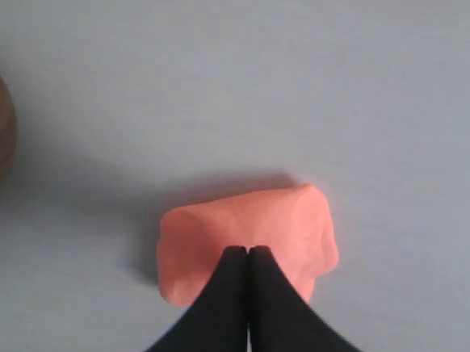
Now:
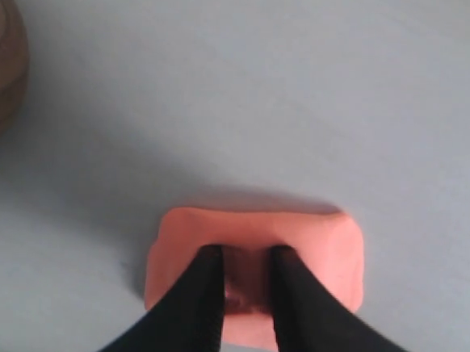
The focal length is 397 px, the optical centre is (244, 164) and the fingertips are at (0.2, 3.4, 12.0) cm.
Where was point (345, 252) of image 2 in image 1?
[310, 218]
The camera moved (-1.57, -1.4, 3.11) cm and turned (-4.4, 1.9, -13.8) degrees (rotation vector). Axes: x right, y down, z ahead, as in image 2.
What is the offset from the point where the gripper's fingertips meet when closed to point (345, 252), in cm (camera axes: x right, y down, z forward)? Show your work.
In image 1: (310, 218)
Lens distortion: small
With the camera's turn undone = (310, 218) rotated by (4.4, -1.9, 13.8) degrees = (285, 200)
Parallax in x = 285 - 345 = -60 px
Pixels from centre = 285 - 244 = 41 px
Depth = (focal length * move right - pixels from centre * move ahead) / parallax = (397 * (-1.57) - 41 * 3.11) / (-60) = (-623.29 - 127.51) / (-60) = -750.8 / (-60) = 12.5 cm
Right of the camera = (x - centre x) * depth / focal length = (345 - 244) * 12.5 / 397 = 3.2 cm
Down from the camera = (y - centre y) * depth / focal length = (252 - 164) * 12.5 / 397 = 2.8 cm
From the fingertips = (right, down, depth) - fingertips = (3.2, 2.8, 12.5) - (0.2, 3.4, 12.0) = (3.0, -0.6, 0.5) cm
Between the fingers? maybe
